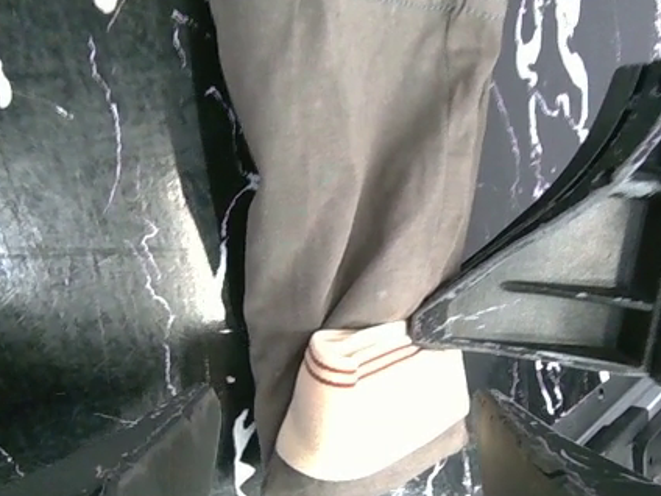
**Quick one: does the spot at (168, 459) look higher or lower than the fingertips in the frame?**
The spot at (168, 459) is lower in the frame.

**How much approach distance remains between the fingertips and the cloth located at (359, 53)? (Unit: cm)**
Around 8.1 cm to go.

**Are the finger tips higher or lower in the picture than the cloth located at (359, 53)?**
The finger tips are lower in the picture.

